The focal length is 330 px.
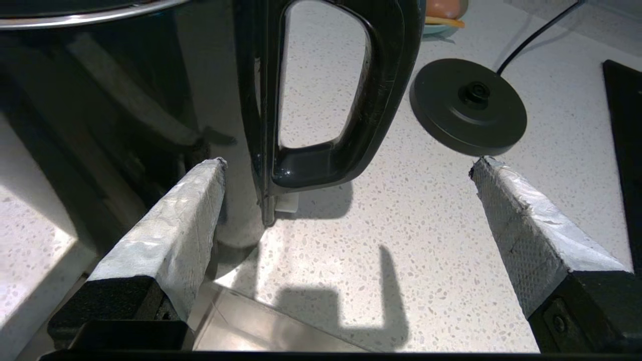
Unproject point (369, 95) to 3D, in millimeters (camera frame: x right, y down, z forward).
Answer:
(21, -40, 144)

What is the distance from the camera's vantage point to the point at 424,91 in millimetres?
378

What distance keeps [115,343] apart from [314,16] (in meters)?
0.45

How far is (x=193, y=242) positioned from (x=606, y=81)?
0.63m

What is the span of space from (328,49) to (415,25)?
31.2 cm

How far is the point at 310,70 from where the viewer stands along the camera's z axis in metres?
0.38

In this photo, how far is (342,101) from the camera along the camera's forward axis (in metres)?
0.36

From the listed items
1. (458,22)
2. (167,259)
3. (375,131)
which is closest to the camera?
(167,259)

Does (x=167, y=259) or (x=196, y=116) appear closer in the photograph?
(x=167, y=259)

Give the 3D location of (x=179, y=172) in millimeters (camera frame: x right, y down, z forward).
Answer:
(-58, -5, 132)

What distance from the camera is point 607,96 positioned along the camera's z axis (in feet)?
1.53

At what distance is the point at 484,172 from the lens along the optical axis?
0.386 ft

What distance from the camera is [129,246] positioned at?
0.268 ft

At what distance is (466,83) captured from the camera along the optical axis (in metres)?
0.39

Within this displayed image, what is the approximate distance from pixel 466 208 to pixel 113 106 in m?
0.32

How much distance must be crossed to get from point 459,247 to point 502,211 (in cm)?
21.8

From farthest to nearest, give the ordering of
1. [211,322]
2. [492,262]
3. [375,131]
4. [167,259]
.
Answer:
[492,262] > [211,322] > [375,131] > [167,259]

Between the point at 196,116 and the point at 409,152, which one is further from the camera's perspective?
the point at 409,152

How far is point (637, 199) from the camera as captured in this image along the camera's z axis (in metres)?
0.37

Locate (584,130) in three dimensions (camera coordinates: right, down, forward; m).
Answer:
(0.344, -0.071, 0.420)

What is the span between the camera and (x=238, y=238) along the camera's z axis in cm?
21.9

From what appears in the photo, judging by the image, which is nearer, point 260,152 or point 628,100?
point 260,152

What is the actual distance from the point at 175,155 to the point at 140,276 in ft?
0.20
